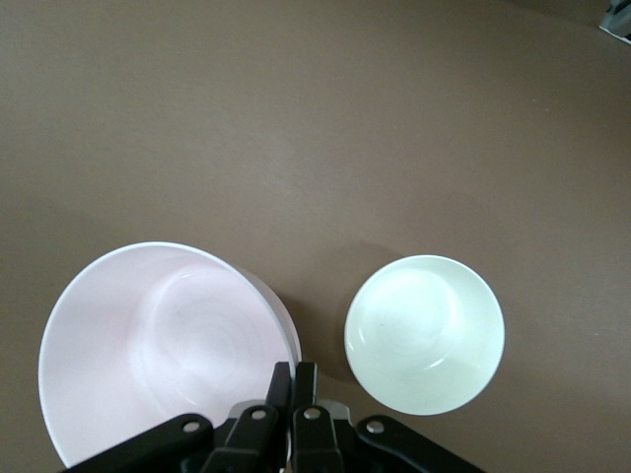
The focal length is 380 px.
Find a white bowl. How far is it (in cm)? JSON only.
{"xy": [424, 330], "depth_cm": 31.3}
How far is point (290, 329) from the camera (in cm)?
17.7
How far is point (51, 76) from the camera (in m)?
0.314
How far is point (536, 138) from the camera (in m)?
0.329
